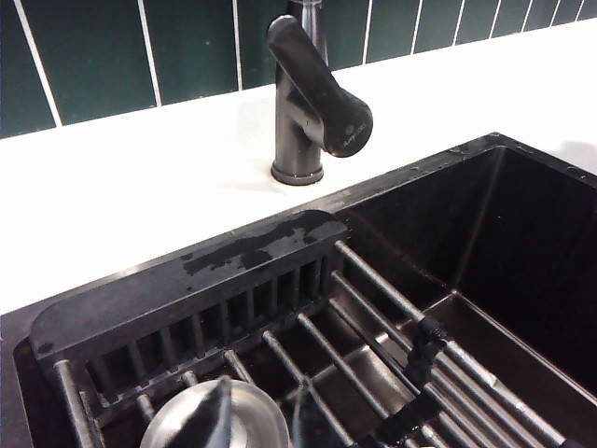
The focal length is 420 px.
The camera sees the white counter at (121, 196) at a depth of 35.5 centimeters.
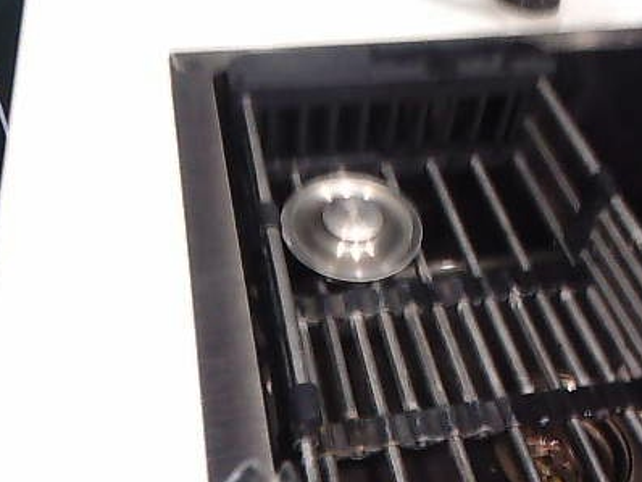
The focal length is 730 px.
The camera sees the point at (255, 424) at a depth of 28.4 centimeters.
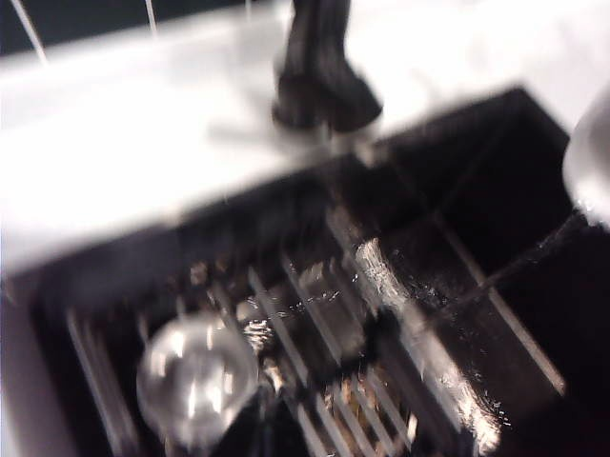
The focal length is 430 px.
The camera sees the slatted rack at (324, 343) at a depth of 36.1 centimeters.
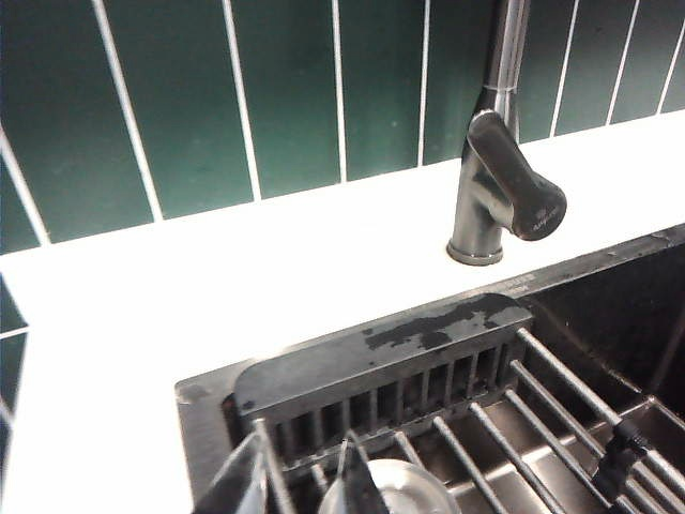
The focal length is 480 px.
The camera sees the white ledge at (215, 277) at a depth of 40.7 centimeters.
